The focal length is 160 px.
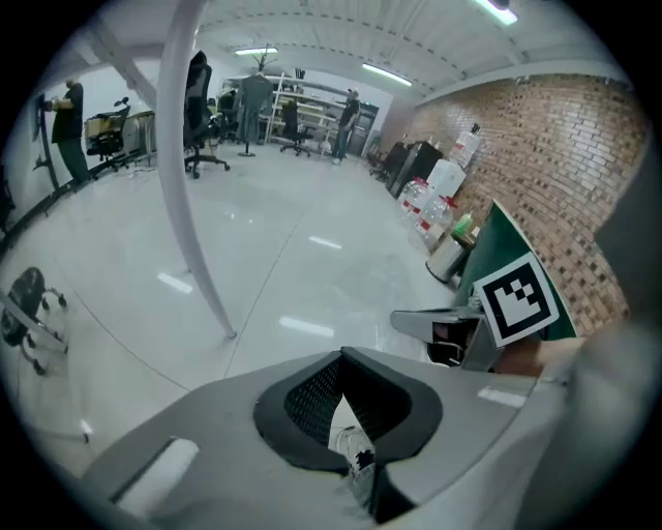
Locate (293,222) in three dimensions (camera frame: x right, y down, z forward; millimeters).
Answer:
(-254, -284, 938)

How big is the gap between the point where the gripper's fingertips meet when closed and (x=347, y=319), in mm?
501

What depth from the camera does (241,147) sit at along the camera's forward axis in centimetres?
228.8

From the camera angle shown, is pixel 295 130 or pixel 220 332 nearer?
pixel 220 332

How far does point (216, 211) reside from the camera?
79.0 centimetres

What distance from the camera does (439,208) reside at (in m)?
1.061

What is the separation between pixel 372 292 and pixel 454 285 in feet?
2.701

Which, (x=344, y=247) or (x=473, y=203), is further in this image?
(x=473, y=203)

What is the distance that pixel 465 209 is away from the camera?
1.356 metres

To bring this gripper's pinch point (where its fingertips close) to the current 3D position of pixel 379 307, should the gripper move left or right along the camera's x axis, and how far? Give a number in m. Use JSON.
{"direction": "right", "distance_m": 0.195}

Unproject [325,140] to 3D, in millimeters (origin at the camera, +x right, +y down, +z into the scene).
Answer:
(-210, -3135, 3215)

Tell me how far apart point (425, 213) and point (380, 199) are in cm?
101.1

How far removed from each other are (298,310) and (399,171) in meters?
2.866

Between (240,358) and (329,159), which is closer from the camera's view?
(240,358)

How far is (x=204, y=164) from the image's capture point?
1.320m

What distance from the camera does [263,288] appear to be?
565mm

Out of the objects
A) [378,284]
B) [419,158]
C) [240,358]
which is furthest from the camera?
[419,158]

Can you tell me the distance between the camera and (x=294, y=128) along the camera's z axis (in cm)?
240.1

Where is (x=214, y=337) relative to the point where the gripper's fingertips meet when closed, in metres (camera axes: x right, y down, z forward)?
(-0.375, 0.164, 0.278)

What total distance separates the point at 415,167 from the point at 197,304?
2780 millimetres

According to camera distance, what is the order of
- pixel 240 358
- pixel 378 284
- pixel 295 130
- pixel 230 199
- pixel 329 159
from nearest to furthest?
pixel 240 358, pixel 378 284, pixel 230 199, pixel 295 130, pixel 329 159

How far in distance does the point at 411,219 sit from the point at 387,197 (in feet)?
3.258

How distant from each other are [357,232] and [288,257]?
573 millimetres

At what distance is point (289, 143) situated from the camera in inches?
131.22

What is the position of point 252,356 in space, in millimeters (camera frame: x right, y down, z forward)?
(-241, 266, 398)

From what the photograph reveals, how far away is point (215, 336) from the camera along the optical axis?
1.282ft

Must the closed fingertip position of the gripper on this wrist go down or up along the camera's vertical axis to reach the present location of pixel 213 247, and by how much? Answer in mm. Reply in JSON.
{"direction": "up", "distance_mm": 143}
